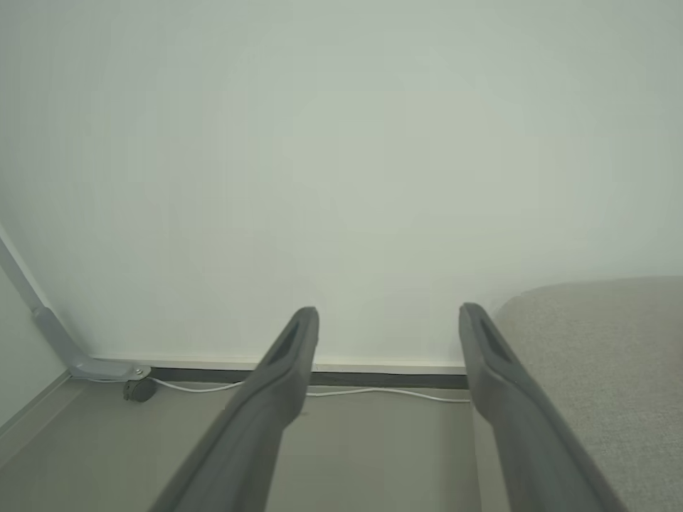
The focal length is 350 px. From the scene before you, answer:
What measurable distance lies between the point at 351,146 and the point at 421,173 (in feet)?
0.385

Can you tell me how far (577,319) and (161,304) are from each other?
81.3 cm

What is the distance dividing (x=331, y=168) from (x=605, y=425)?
498mm

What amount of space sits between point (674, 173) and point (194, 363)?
3.359 feet

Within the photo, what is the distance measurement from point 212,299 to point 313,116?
1.458 feet

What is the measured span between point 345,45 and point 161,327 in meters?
0.722

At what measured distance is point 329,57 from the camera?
521 millimetres

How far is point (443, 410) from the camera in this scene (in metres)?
0.700

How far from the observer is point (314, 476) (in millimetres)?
619

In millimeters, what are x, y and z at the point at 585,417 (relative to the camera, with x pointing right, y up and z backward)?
(196, -130, -250)

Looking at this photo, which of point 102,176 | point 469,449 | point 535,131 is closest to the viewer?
point 535,131

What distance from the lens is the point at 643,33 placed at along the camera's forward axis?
40.9 cm

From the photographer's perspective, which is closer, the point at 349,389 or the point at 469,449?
the point at 469,449

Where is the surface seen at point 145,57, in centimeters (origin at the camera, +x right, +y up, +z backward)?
(-29.6, 30.0, -58.5)

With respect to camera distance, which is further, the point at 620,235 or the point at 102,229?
the point at 102,229

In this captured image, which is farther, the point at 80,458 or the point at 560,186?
the point at 80,458

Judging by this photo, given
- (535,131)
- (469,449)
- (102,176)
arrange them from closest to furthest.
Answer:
(535,131) < (469,449) < (102,176)

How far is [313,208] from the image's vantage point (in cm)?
63.2

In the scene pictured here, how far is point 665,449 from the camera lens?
203 millimetres

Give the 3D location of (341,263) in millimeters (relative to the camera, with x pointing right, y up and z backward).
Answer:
(-1, -15, -670)

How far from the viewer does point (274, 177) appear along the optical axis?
624 millimetres

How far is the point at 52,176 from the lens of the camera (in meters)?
0.725

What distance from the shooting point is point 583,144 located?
1.578ft
